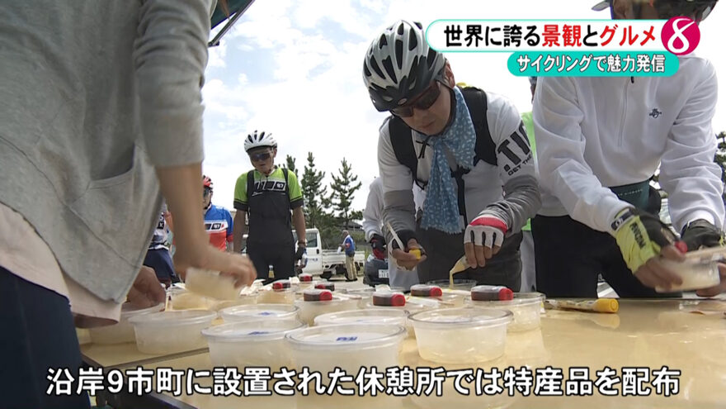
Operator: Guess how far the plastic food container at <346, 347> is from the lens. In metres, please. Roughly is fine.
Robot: About 0.7 metres
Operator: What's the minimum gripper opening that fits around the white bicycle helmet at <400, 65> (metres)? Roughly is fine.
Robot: About 0.2 metres
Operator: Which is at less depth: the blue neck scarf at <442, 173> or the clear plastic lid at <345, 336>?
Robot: The clear plastic lid
